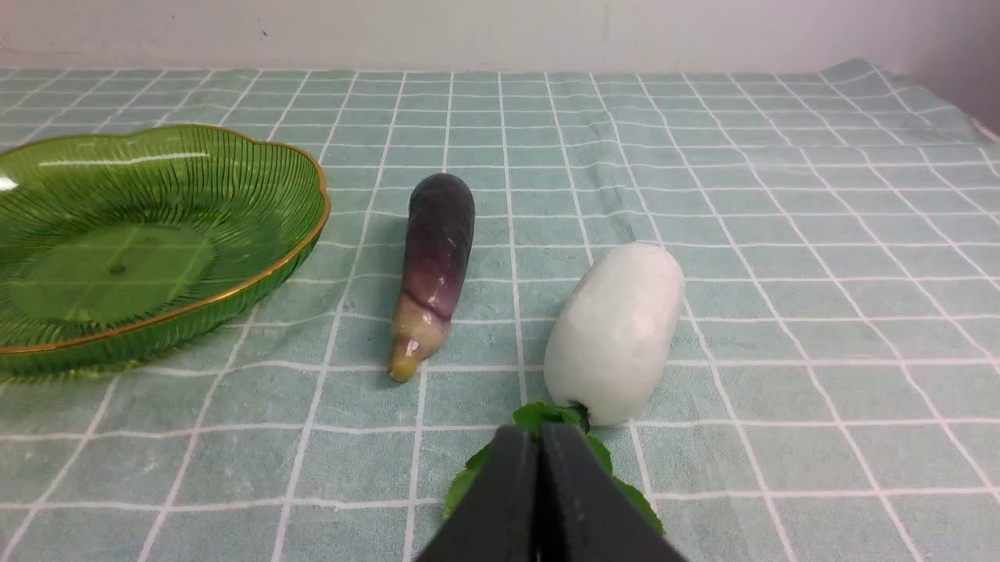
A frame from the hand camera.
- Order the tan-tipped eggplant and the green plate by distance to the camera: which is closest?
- the tan-tipped eggplant
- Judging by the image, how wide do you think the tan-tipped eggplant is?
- ~3.3 cm
